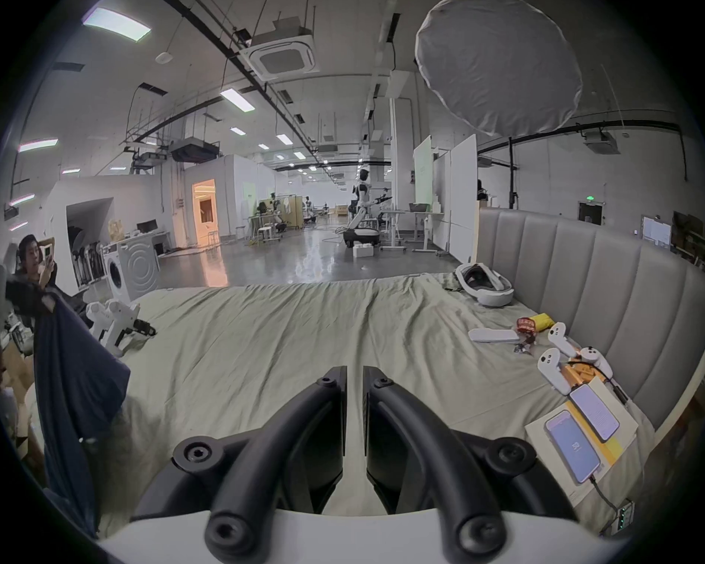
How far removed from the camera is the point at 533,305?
0.581 meters

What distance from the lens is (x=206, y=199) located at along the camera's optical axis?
5.820 metres

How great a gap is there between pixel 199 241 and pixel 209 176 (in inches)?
86.53

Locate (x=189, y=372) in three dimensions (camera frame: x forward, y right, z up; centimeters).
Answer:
(39.7, -40.7, -22.6)

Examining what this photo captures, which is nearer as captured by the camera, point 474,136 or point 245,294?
point 245,294

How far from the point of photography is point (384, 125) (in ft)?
18.190

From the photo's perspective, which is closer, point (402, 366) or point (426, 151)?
point (402, 366)

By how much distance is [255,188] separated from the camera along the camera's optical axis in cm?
642.8

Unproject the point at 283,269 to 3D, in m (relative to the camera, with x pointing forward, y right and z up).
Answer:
(3.148, -1.055, 0.192)

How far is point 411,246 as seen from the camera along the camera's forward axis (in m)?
4.111

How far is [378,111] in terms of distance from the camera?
5.188 m

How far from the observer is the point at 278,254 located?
4116 millimetres

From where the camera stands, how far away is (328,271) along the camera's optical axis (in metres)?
2.914

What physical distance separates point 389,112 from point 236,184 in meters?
5.299

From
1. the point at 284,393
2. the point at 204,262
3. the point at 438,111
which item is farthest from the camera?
the point at 438,111

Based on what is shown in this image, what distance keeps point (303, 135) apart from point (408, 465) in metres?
8.109

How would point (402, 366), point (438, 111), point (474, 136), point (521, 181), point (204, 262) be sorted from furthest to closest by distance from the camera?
1. point (521, 181)
2. point (438, 111)
3. point (204, 262)
4. point (474, 136)
5. point (402, 366)

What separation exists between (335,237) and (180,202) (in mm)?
5560

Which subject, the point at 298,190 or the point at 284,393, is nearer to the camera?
the point at 284,393

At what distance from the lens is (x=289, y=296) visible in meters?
0.839

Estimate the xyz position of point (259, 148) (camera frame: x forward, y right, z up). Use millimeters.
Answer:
(6103, -3303, 4730)

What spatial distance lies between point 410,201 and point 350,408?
5.582 metres

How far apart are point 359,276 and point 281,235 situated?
4.011m
